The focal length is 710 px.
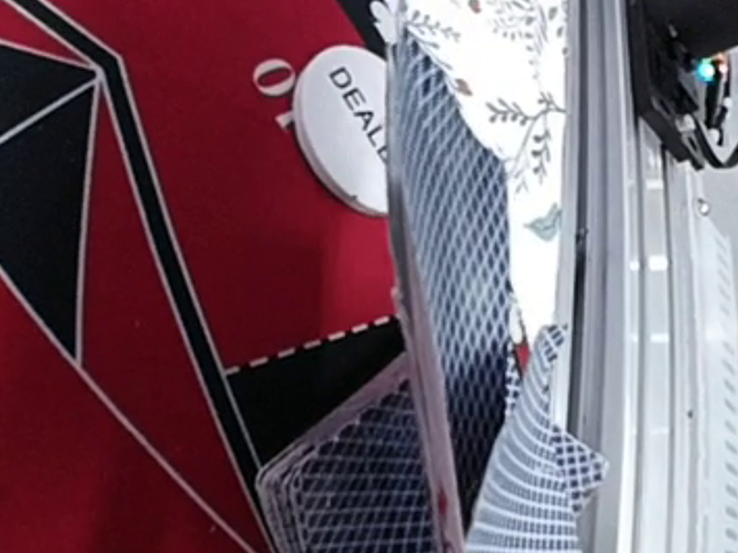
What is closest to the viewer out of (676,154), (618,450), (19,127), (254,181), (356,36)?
(19,127)

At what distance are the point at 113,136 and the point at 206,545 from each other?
0.08m

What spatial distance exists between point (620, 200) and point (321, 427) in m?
0.19

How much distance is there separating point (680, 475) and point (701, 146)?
7.71 inches

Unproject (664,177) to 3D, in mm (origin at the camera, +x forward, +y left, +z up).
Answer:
(332, -147, 50)

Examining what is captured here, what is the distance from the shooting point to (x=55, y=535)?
4.16 inches

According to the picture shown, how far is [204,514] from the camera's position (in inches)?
4.95

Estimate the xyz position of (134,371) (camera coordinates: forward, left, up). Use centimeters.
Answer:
(12.4, 4.3, -1.7)

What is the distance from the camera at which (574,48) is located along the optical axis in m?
0.30

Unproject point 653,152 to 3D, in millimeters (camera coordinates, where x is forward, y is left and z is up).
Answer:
(331, -142, 62)

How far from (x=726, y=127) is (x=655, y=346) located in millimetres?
258

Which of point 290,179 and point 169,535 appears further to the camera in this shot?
point 290,179

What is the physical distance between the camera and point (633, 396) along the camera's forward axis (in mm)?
253

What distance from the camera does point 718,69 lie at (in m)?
0.41

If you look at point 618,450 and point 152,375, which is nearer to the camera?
point 152,375

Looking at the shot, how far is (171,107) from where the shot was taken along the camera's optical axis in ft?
0.47

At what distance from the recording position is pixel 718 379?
12.52 inches

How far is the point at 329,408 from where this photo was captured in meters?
0.15

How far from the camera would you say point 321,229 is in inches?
6.49

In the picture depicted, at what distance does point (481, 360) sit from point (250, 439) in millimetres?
50

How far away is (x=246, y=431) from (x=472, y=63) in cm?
15.4

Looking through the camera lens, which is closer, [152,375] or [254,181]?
[152,375]

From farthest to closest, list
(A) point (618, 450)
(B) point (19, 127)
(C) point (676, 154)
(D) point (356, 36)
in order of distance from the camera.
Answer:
(C) point (676, 154) > (A) point (618, 450) > (D) point (356, 36) > (B) point (19, 127)
